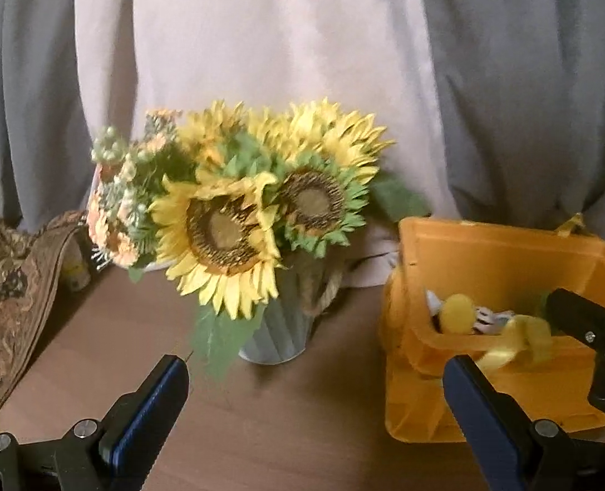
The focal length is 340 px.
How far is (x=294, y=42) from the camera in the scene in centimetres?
33.9

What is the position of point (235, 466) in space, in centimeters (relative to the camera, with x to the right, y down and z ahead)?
(-6.2, 19.7, 25.8)

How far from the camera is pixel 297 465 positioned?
0.259 meters

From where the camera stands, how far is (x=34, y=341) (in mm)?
358

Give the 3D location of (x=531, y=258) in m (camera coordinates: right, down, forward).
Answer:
(0.262, 0.012, 0.330)

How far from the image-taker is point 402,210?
35.3cm

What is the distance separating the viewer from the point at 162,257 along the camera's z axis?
0.208 m

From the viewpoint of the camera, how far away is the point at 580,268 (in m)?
0.319

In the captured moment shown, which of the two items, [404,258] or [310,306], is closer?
[404,258]

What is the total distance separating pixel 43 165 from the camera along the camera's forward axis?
1.575 ft

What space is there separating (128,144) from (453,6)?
14.24 inches

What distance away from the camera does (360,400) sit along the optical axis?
0.319 meters

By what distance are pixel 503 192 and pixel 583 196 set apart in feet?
0.382

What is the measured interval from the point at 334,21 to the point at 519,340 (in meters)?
0.338

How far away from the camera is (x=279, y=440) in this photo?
28.2cm

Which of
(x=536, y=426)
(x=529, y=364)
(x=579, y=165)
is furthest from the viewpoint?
(x=579, y=165)

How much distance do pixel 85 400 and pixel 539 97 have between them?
598 mm

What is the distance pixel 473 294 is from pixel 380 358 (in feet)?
0.443

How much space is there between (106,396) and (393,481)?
1.040ft

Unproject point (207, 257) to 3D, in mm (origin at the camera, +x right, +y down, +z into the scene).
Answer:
(-63, 8, 221)

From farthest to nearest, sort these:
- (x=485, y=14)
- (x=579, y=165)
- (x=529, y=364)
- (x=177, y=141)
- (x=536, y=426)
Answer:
(x=579, y=165) > (x=485, y=14) > (x=177, y=141) > (x=529, y=364) > (x=536, y=426)

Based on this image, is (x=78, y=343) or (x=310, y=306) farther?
(x=78, y=343)

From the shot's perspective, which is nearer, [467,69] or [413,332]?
[413,332]
